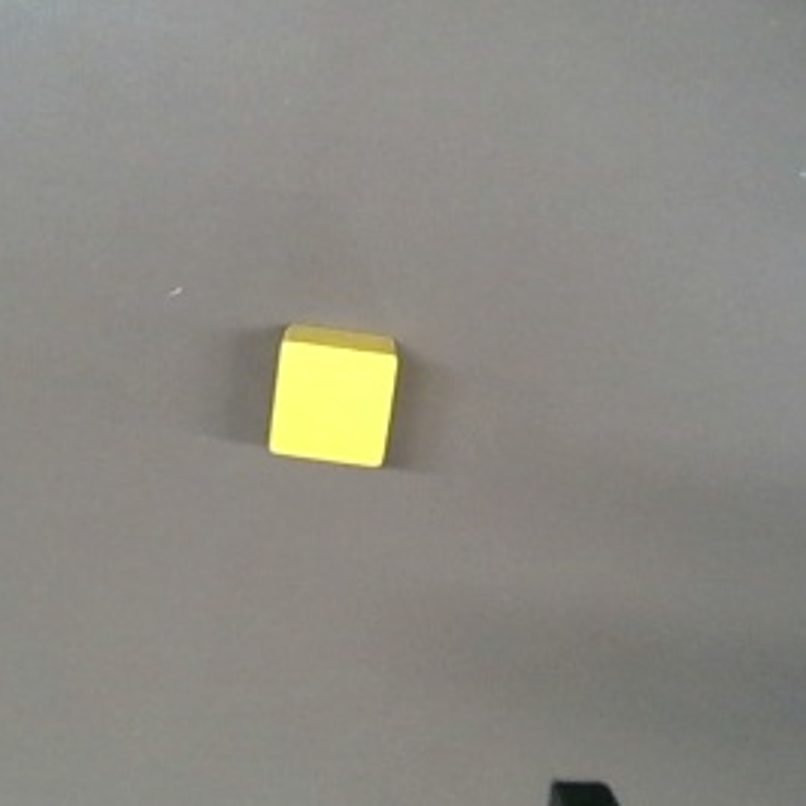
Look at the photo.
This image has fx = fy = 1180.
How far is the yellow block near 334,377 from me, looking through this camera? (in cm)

49.8 centimetres or so.

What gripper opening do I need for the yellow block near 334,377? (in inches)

I'd say 2.0 inches.

